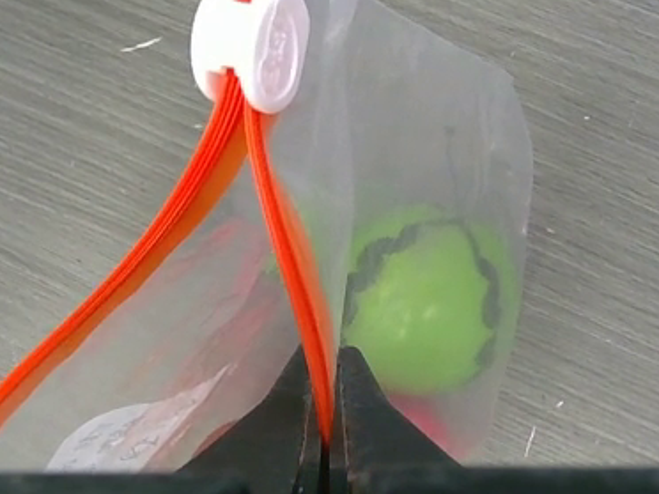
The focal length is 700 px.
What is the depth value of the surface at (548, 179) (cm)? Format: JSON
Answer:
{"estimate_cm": 37.2}
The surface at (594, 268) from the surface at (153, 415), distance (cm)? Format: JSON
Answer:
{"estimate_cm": 25.0}
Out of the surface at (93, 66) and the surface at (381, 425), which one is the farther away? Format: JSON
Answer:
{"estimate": "surface at (93, 66)"}
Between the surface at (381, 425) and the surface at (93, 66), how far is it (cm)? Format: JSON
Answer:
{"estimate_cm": 37.5}
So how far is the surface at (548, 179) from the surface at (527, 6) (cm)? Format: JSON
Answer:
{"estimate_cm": 9.8}
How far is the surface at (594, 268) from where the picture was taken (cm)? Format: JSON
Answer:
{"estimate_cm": 36.3}
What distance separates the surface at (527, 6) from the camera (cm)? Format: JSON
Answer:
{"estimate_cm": 38.6}
